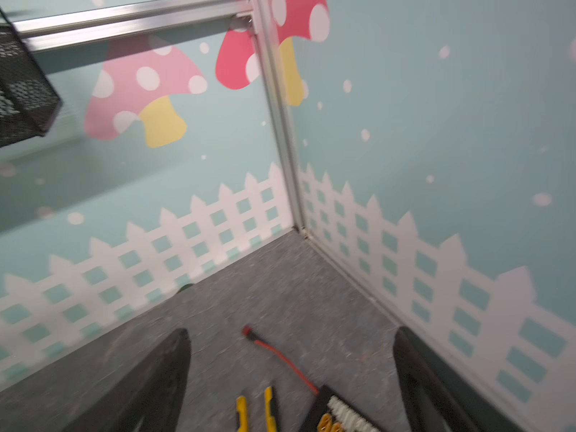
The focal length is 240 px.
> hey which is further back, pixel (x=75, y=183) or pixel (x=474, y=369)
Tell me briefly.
That would be pixel (x=75, y=183).
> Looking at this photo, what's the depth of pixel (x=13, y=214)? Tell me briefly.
Its depth is about 37.8 cm.
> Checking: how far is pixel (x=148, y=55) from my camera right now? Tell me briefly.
That's 38.6 cm.
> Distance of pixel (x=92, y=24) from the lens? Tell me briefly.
Its depth is about 33.1 cm.
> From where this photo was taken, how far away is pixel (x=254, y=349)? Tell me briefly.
Roughly 38.5 cm from the viewpoint.
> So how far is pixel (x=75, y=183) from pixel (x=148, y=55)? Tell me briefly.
approx 22.7 cm
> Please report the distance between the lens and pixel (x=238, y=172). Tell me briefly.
Somewhere near 52.4 cm.
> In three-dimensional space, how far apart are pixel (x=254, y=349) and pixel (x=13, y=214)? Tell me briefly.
Approximately 41.6 cm.
